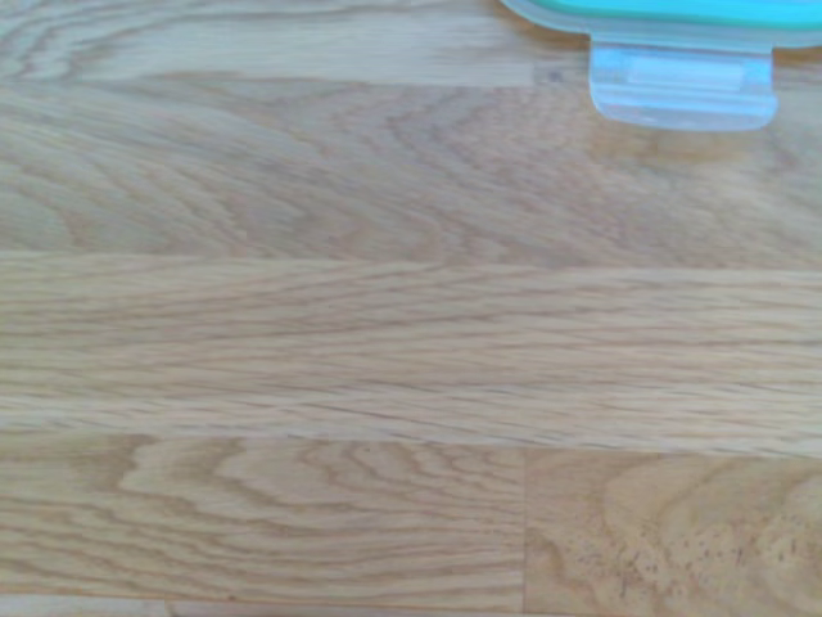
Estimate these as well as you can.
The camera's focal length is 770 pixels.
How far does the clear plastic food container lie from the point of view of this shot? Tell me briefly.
Looks like 21.3 centimetres.
